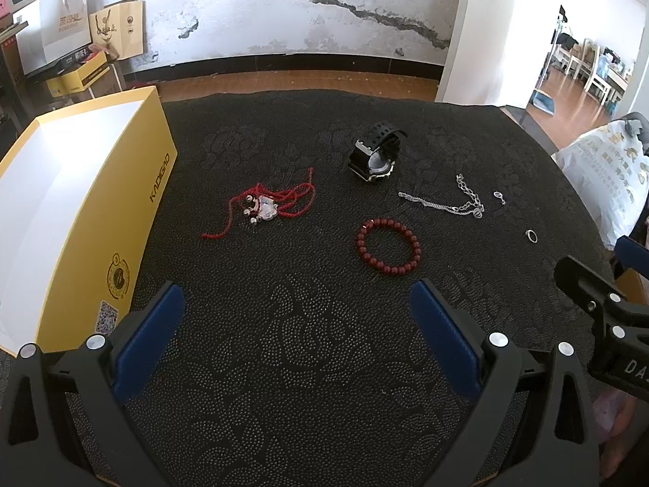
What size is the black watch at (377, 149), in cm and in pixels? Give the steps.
Actual size ≈ 6.9 cm
Opposite edges: (364, 179), (389, 123)
Size in the image = √((389 − 364)² + (179 − 123)²) = 61 px
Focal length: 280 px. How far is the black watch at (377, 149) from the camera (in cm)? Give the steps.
Depth = focal length × actual size ÷ size in the image = 280 × 6.9 ÷ 61 = 31.7 cm
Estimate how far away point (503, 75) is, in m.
1.128
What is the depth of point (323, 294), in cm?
23.8
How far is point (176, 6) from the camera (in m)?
1.166
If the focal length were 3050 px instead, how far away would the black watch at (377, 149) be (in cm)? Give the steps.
Depth = focal length × actual size ÷ size in the image = 3050 × 6.9 ÷ 61 = 345.0 cm
